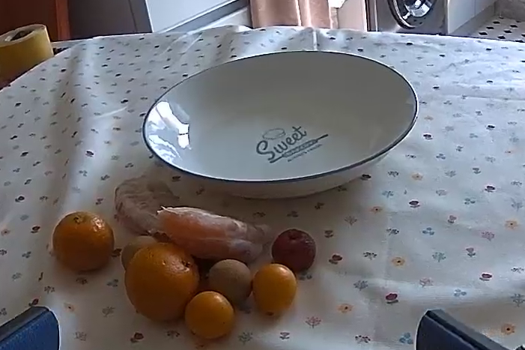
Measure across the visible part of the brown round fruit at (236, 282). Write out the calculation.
True size ≈ 2.5 cm
Edges: (212, 265), (250, 292)
Size in pixels = √((250 − 212)² + (292 − 265)²) = 47 px
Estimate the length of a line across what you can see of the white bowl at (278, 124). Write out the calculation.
True size ≈ 19.8 cm
Edges: (143, 129), (414, 120)
Size in pixels = √((414 − 143)² + (129 − 120)²) = 271 px
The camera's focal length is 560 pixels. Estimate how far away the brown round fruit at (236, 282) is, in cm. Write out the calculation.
Depth = focal length × true size ÷ size in pixels = 560 × 2.5 ÷ 47 = 29.8 cm
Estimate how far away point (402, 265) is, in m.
0.31
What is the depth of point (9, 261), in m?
0.37
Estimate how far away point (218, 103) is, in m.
0.48
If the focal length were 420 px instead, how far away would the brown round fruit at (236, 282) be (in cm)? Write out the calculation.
Depth = focal length × true size ÷ size in pixels = 420 × 2.5 ÷ 47 = 22.3 cm
